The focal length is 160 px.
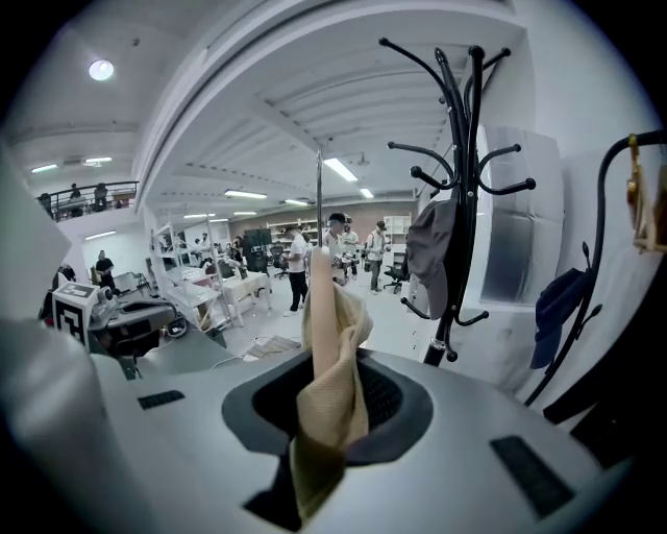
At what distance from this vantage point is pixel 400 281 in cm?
347.1

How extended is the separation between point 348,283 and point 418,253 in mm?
3860

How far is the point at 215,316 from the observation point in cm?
247.2

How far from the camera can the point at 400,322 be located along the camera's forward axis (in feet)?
7.814

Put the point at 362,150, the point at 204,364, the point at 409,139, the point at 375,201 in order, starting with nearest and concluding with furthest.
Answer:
the point at 204,364
the point at 409,139
the point at 362,150
the point at 375,201

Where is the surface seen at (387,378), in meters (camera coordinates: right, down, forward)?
(0.024, 0.050, 0.060)

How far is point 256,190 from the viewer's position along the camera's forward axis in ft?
11.806

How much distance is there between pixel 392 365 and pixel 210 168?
12.233 feet

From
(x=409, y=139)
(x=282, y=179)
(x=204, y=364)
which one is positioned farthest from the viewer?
(x=282, y=179)

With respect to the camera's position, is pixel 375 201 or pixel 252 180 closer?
pixel 252 180

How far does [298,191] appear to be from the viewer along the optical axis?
4339mm

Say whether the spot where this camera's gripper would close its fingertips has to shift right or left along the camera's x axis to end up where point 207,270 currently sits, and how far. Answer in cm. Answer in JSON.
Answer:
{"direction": "left", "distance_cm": 196.2}

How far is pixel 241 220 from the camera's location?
4949mm

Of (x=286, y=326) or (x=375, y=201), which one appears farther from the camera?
(x=375, y=201)

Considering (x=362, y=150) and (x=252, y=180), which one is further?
(x=252, y=180)

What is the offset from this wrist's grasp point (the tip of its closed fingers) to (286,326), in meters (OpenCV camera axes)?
(-0.780, 0.925, 2.355)

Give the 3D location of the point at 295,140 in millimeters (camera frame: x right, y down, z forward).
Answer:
(-473, -1585, 1611)

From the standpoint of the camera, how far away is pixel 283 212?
4.767 metres

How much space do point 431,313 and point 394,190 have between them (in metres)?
4.715

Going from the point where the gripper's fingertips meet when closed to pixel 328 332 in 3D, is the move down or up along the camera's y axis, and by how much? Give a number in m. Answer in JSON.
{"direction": "up", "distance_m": 0.019}

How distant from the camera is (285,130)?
1391 mm

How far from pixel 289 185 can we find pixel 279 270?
270.3 centimetres

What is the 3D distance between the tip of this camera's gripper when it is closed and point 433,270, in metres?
0.296

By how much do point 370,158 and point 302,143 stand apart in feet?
4.883

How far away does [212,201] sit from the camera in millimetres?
4019

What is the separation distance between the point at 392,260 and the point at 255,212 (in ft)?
15.068

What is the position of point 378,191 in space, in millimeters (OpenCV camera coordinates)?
(1282, -2173, 4115)
